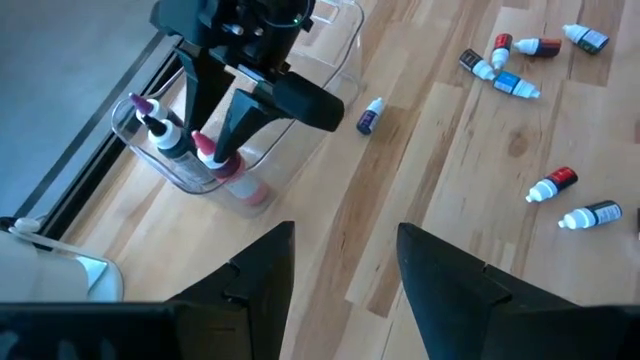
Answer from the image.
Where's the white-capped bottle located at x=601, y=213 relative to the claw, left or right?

Confirmed: right.

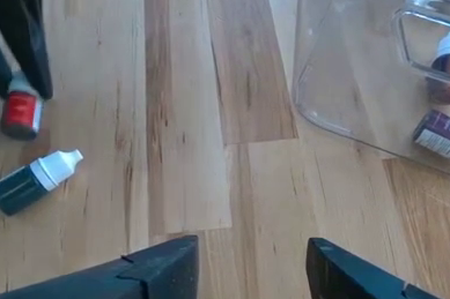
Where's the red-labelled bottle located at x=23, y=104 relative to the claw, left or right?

Confirmed: left.

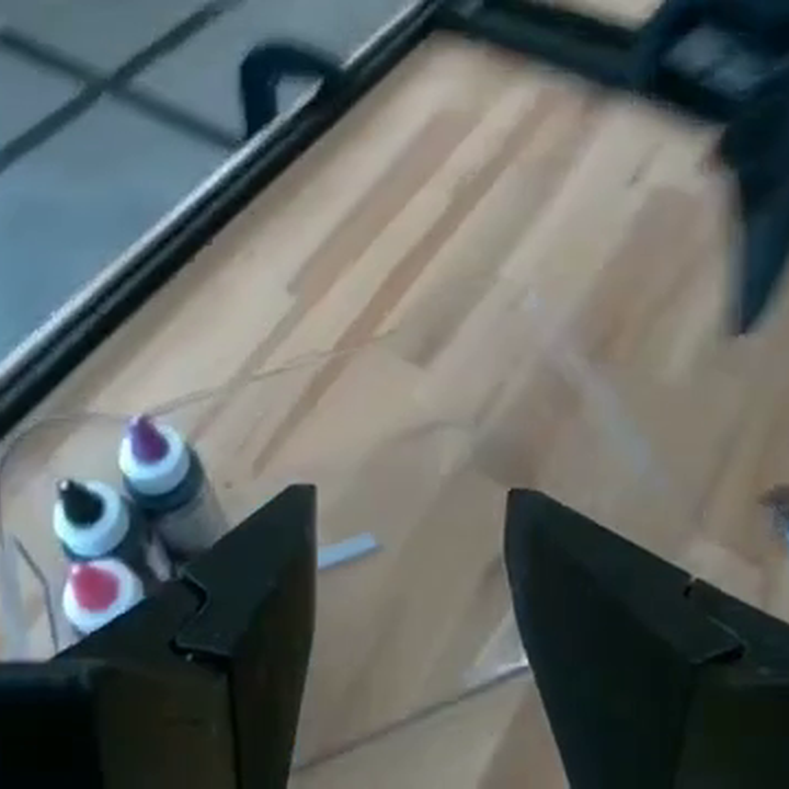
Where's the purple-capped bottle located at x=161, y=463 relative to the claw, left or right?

Confirmed: left.

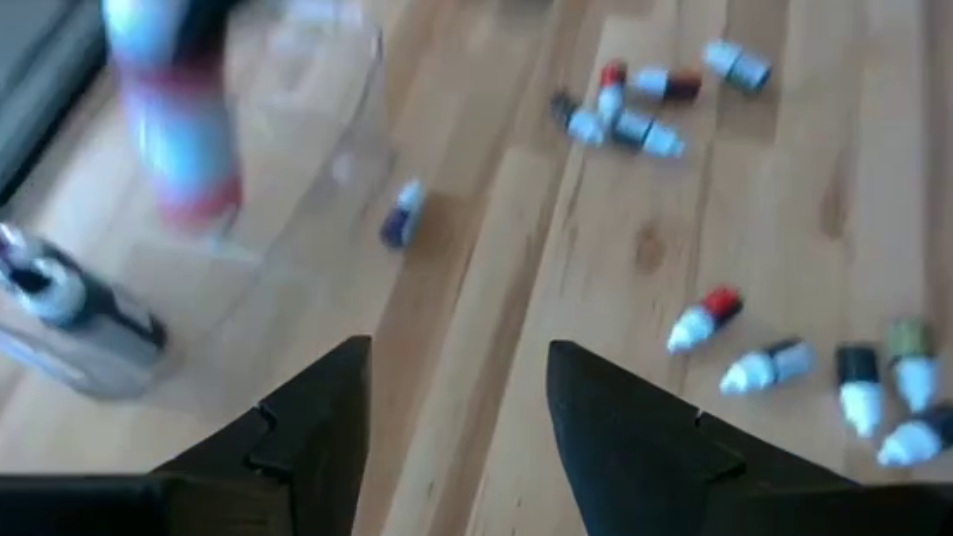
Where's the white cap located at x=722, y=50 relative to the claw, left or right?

Confirmed: right.

